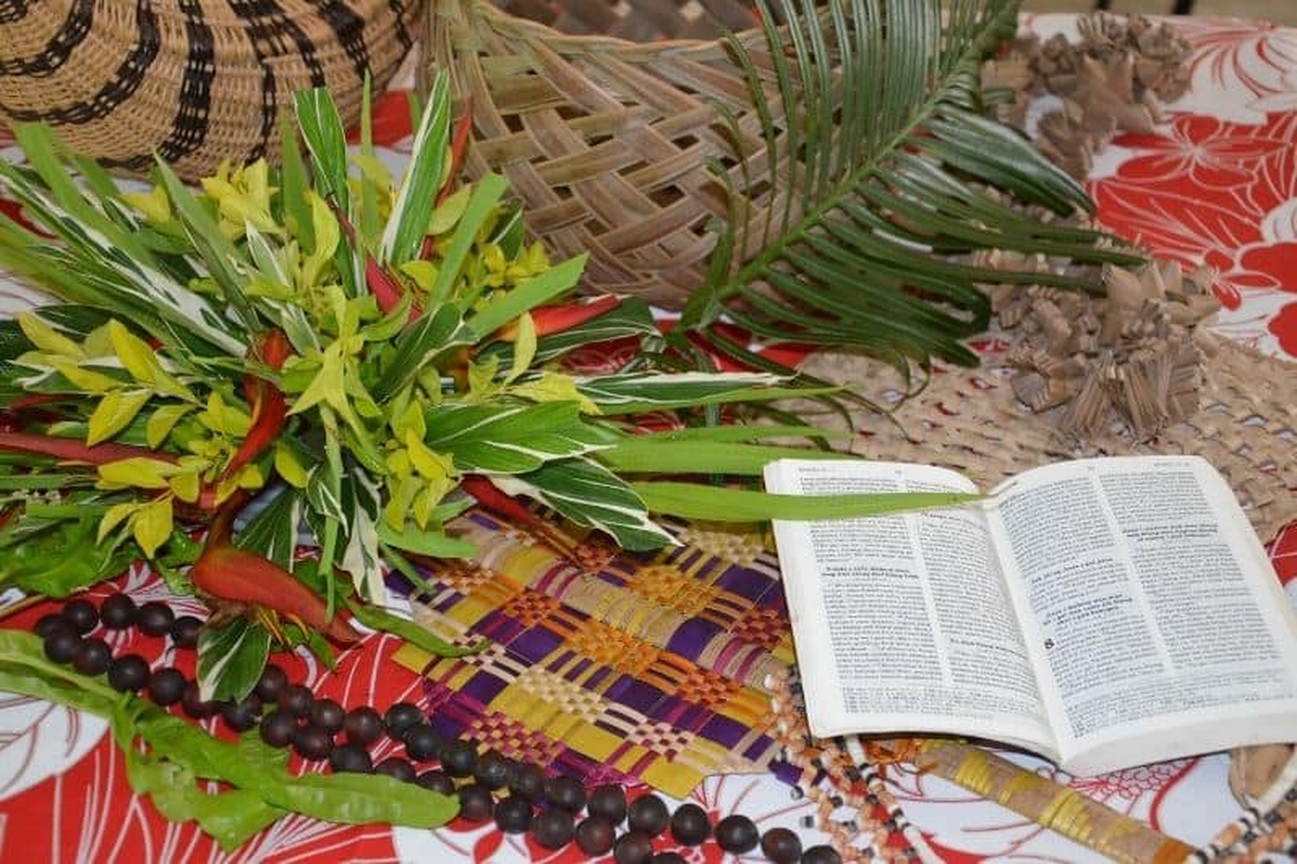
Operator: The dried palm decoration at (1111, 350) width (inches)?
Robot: 5 inches
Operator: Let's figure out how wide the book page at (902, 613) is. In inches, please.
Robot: 5 inches
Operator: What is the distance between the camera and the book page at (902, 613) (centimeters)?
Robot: 111 centimeters
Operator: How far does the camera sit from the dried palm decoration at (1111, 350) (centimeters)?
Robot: 128 centimeters
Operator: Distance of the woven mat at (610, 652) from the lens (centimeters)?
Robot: 115 centimeters
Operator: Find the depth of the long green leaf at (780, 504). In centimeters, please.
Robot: 112 centimeters
